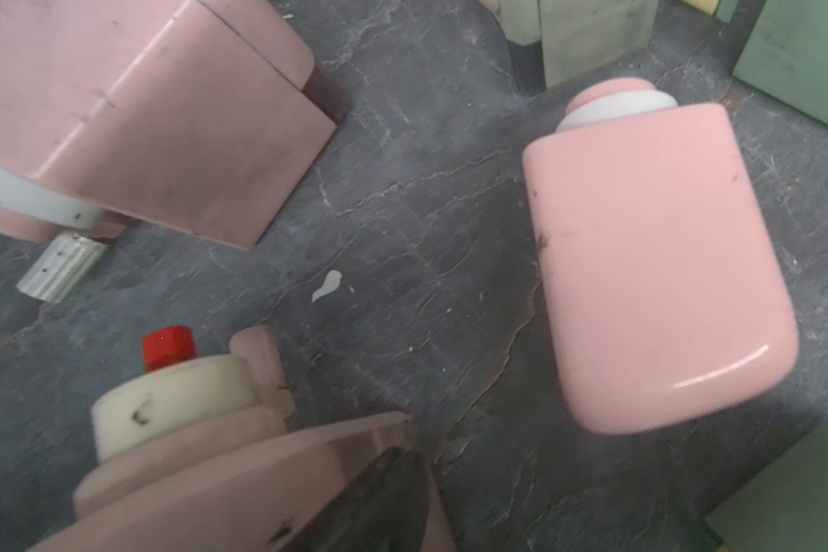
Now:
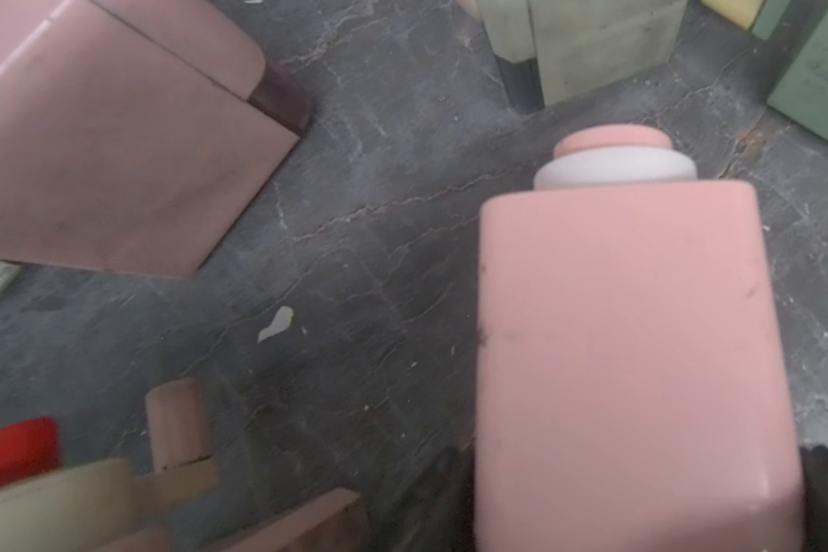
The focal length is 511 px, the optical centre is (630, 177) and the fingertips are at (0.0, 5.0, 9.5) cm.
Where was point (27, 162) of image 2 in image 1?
[152, 133]
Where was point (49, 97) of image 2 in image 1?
[171, 80]
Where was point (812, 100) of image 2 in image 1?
[768, 66]
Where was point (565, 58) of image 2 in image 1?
[564, 41]
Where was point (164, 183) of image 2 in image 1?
[240, 158]
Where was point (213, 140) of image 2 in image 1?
[275, 124]
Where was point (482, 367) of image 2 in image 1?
[545, 261]
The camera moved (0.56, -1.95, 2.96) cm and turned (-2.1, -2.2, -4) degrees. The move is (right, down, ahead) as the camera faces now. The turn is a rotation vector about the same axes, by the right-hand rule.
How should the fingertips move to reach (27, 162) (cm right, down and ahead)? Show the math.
Same point in image 1: (152, 133)
Lens distortion: small
Without the rotation = (152, 133) rotated by (2.1, 2.2, 4) degrees = (190, 84)
Disparity in x = 190 − 27 = 163 px
Pixels from centre = 190 − 630 = -440 px
Depth = (focal length × move right − pixels from centre × move ahead) ÷ disparity = (511 × 0.56 − (-440) × 2.96) ÷ 163 = (286.16 − (-1302.4)) ÷ 163 = 1588.56 ÷ 163 = 9.7 cm
Right of the camera = (x − centre x) × depth ÷ focal length = (27 − 630) × 9.7 ÷ 511 = -11.4 cm
Down from the camera = (y − centre y) × depth ÷ focal length = (162 − 177) × 9.7 ÷ 511 = -0.3 cm
From the fingertips = (right, down, depth) − fingertips = (-11.4, -0.3, 9.7) − (0.0, 5.0, 9.5) = (-11.4, -5.3, 0.2) cm
Between the fingers? no
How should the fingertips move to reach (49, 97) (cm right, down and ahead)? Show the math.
Same point in image 1: (171, 80)
Lens distortion: small
Without the rotation = (171, 80) rotated by (2.1, 2.2, 4) degrees = (210, 33)
Disparity in x = 210 − 49 = 161 px
Pixels from centre = 210 − 630 = -420 px
Depth = (focal length × move right − pixels from centre × move ahead) ÷ disparity = (511 × 0.56 − (-420) × 2.96) ÷ 161 = (286.16 − (-1243.2)) ÷ 161 = 1529.36 ÷ 161 = 9.5 cm
Right of the camera = (x − centre x) × depth ÷ focal length = (49 − 630) × 9.5 ÷ 511 = -10.8 cm
Down from the camera = (y − centre y) × depth ÷ focal length = (97 − 177) × 9.5 ÷ 511 = -1.5 cm
From the fingertips = (right, down, depth) − fingertips = (-10.8, -1.5, 9.5) − (0.0, 5.0, 9.5) = (-10.8, -6.5, 0.0) cm
Between the fingers? no
